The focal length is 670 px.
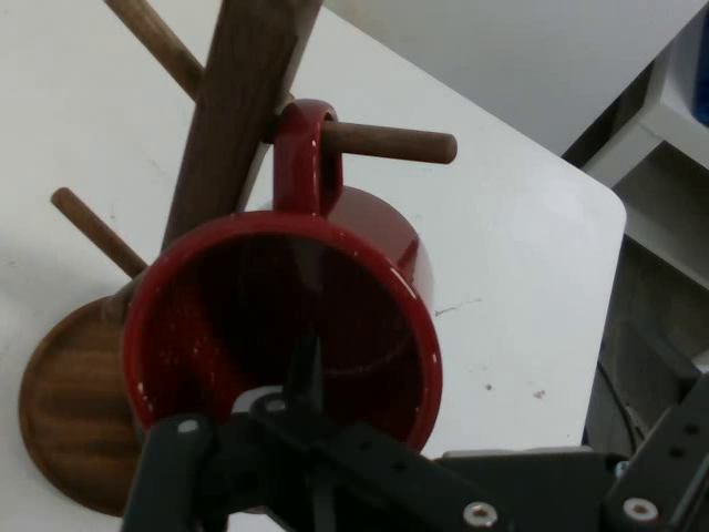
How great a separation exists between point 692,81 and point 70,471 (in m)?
1.154

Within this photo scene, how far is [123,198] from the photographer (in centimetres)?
49.5

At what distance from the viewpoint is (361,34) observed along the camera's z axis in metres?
0.712

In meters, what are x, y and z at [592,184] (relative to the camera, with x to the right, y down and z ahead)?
(0.258, -0.088, 0.734)

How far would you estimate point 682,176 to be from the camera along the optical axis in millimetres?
1442

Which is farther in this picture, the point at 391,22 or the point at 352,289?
the point at 391,22

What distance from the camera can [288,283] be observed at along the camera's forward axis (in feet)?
0.798

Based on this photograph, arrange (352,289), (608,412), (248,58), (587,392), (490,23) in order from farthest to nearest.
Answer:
(608,412) > (490,23) > (587,392) > (352,289) > (248,58)

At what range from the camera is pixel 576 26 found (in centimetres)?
103.1

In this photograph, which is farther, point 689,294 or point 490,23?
point 689,294

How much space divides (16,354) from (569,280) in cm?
47.1

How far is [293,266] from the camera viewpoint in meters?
0.240

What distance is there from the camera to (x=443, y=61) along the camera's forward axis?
114.6 centimetres

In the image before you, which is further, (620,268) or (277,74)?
(620,268)

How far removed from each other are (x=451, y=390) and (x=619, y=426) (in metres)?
0.946

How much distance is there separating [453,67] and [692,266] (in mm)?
607

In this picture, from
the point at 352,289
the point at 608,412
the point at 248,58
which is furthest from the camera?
the point at 608,412

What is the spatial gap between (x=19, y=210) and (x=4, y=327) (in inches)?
3.49

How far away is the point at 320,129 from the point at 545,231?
50.2cm

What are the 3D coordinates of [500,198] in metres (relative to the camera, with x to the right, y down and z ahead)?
(0.144, -0.066, 0.664)

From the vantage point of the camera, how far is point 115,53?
565 mm

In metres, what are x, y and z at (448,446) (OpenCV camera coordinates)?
(0.068, 0.133, 0.495)

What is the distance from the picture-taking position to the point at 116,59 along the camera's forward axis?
1.841 ft
